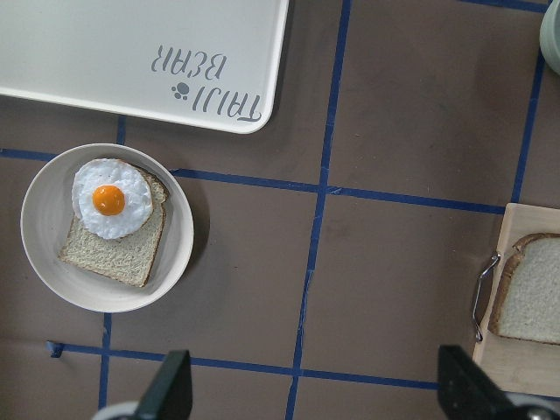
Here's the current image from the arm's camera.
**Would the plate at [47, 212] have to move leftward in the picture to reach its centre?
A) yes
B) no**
B

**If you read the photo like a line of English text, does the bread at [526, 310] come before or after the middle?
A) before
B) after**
B

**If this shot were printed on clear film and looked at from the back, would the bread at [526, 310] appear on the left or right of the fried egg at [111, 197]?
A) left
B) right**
A

